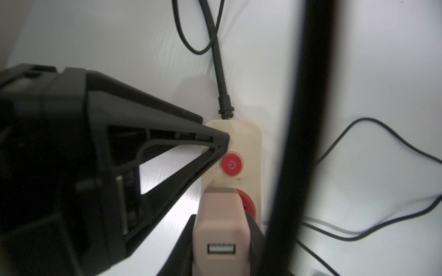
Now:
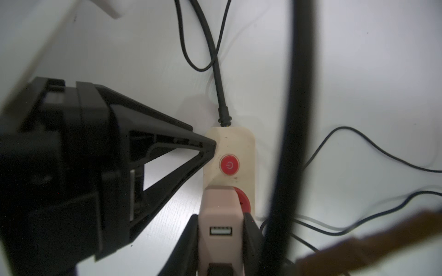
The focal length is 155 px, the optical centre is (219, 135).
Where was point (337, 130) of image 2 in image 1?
[358, 122]
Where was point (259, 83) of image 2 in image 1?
[267, 68]
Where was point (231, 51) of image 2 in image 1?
[234, 29]
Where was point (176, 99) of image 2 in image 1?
[171, 87]
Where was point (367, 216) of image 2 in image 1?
[388, 219]
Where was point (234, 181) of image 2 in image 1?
[237, 183]
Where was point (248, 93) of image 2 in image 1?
[253, 79]
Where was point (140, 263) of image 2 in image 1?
[135, 267]
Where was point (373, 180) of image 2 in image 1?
[397, 179]
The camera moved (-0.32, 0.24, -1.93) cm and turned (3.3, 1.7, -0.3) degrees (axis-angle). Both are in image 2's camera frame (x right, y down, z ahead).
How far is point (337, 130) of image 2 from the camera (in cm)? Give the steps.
In image 1: (358, 122)
Lens distortion: small
Corrected for the turn = (358, 122) rotated by (-3.3, -1.7, 0.3) degrees = (350, 132)
Disparity in x = 350 − 337 = 13 px
Pixels from centre = 350 − 219 = 131 px
Depth = (focal length × move right − pixels from centre × move ahead) / disparity = (155 × (-0.32) − 131 × (-1.93)) / 13 = (-49.6 − (-252.83)) / 13 = 203.23 / 13 = 15.6 cm
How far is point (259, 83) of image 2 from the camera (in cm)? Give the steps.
In image 1: (267, 68)
Lens distortion: small
Corrected for the turn = (267, 68) rotated by (-3.3, -1.7, 0.3) degrees = (261, 79)
Disparity in y = 79 − 83 = -4 px, too small to triangulate
Estimated depth ≈ 15.9 cm
